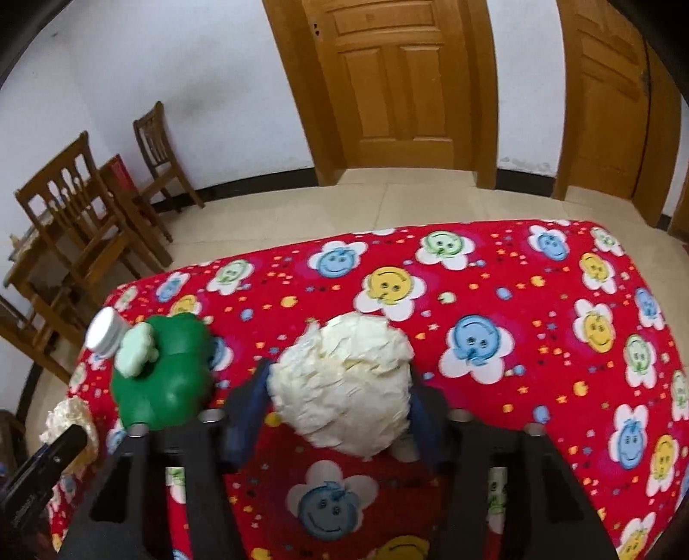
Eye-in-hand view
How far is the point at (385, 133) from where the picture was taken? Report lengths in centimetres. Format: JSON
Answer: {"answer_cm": 128.8}
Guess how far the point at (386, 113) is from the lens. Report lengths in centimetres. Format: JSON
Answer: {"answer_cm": 118.6}
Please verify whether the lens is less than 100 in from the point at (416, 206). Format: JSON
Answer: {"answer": true}
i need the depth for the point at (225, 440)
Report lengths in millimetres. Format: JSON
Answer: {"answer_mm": 66}
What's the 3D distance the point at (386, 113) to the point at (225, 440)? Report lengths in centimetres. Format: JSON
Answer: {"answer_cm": 154.9}
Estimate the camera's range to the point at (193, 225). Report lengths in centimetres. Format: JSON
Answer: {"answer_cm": 160.2}
